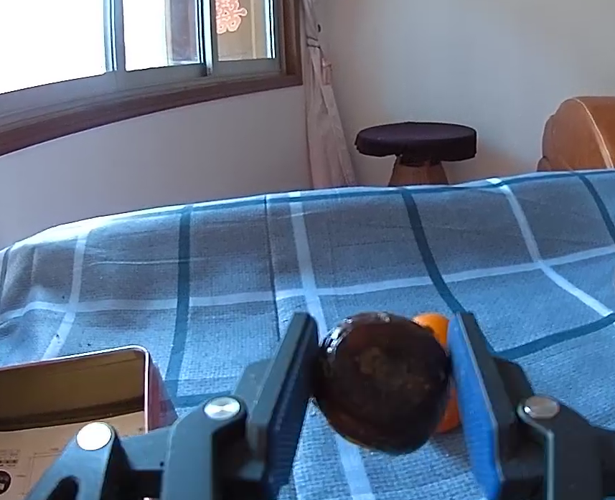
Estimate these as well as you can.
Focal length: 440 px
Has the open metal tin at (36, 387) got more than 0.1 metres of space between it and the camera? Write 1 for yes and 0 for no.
1
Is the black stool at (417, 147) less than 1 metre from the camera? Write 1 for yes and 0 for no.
0
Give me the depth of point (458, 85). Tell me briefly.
About 2.232 metres from the camera.
